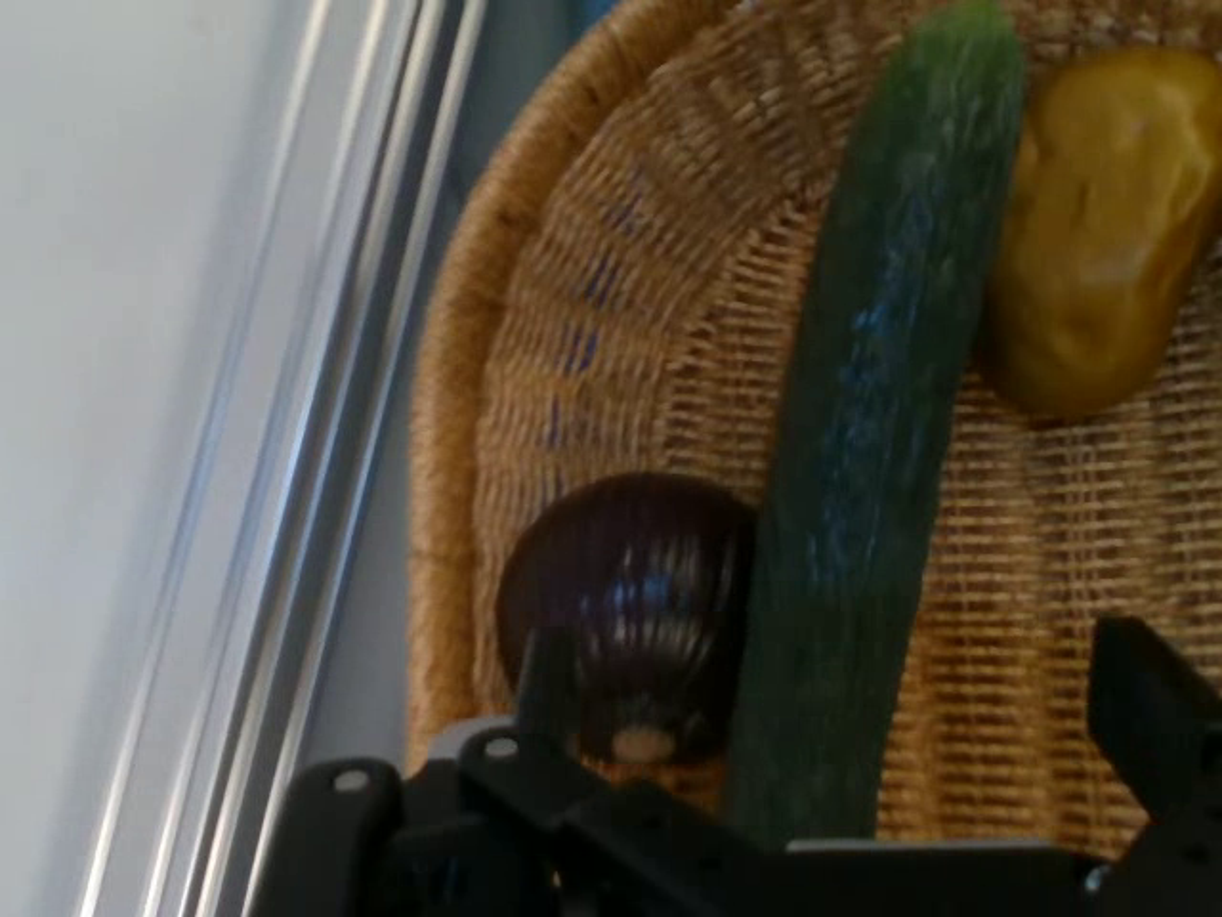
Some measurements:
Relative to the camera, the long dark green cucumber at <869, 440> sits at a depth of 25.8 centimetres.
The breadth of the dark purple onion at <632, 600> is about 6.5 centimetres.
